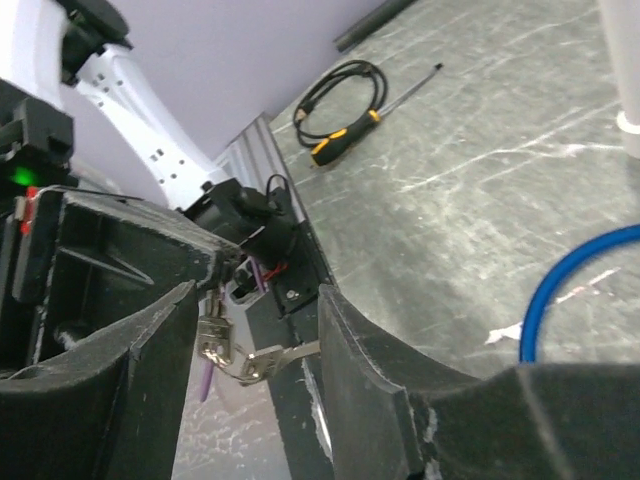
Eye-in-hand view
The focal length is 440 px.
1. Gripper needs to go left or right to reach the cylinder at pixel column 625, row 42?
right
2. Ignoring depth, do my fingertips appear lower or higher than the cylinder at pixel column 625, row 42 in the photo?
lower
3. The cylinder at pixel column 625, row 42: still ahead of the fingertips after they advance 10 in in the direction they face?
no
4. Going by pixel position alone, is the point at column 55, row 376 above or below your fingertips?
below
